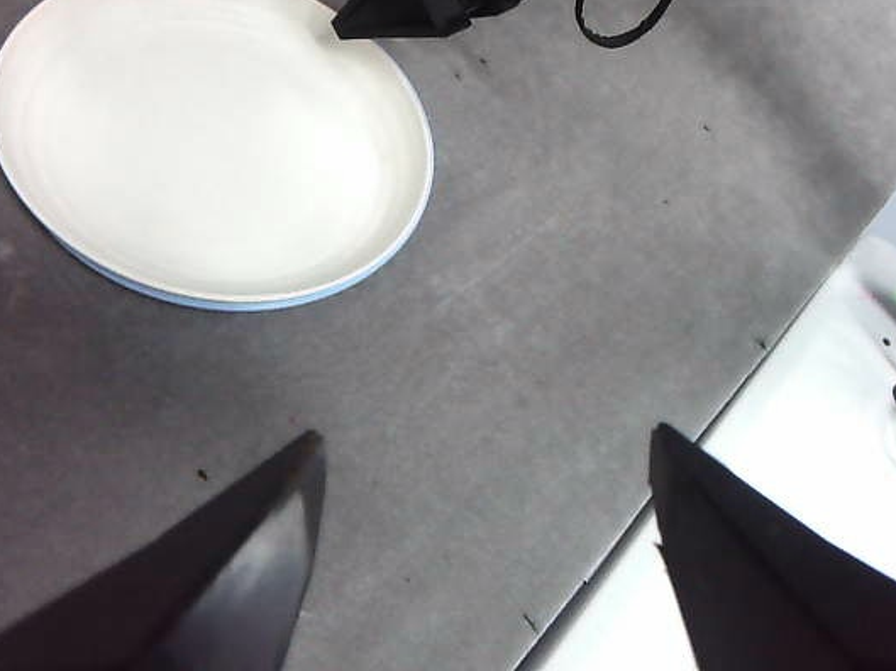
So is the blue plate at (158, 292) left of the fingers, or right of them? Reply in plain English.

Going by the photo, left.

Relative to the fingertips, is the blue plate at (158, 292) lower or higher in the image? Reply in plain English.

In the image, the blue plate at (158, 292) appears higher than the fingertips.

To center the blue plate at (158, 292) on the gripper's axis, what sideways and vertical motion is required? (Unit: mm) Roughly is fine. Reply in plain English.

Move the gripper 151 millimeters to the left and 62 millimeters down.

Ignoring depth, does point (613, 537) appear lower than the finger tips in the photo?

Yes.

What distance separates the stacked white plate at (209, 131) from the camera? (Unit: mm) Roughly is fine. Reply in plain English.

About 400 millimeters.

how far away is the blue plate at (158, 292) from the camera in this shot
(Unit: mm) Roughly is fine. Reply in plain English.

That's 348 millimeters.

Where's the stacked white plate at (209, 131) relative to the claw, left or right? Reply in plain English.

That's left.

